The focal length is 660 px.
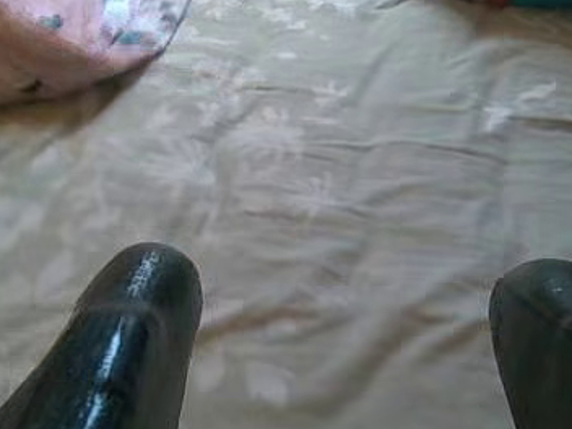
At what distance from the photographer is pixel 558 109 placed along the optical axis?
751 millimetres

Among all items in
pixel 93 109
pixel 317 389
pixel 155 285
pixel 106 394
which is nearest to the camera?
pixel 106 394

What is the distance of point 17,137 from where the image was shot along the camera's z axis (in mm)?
634

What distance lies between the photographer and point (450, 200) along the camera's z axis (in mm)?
621

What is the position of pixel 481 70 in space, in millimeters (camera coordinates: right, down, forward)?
(238, -175, 801)

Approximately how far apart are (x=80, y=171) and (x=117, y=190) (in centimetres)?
4.4

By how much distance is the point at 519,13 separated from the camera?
2.961ft

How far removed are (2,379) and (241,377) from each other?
0.533 ft

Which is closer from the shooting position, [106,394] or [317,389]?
[106,394]

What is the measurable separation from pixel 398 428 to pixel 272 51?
507 millimetres

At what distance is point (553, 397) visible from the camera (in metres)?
0.080

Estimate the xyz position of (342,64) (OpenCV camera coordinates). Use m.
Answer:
(0.066, -0.179, 0.790)

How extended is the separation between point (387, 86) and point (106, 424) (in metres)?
0.733

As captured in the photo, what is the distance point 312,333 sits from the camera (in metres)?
0.489

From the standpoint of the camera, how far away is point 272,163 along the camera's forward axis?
64.2cm

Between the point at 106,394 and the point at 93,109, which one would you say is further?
the point at 93,109

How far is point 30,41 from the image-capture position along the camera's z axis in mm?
642

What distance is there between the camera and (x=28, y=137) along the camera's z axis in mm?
637

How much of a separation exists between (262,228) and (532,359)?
49.0cm

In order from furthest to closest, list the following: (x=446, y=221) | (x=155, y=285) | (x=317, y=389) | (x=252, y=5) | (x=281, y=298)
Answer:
(x=252, y=5) > (x=446, y=221) > (x=281, y=298) > (x=317, y=389) > (x=155, y=285)

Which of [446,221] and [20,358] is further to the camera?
[446,221]

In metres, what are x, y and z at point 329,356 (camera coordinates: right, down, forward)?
(0.031, 0.105, 0.474)

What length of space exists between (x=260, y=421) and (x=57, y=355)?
1.255ft
